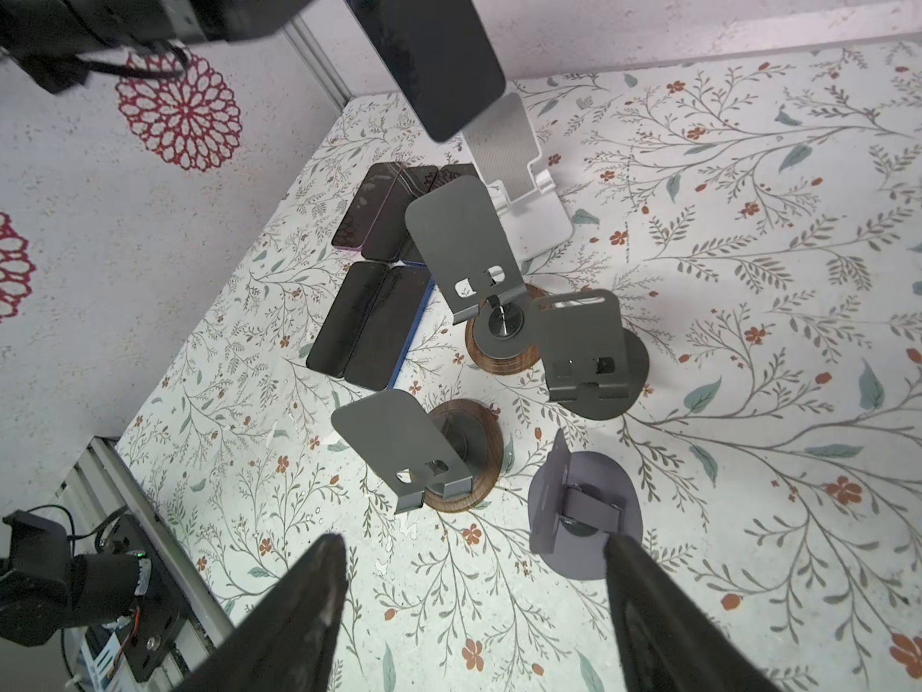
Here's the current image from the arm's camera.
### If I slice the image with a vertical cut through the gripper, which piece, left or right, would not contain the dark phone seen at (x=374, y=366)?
right

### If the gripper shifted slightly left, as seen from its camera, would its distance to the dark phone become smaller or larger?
smaller

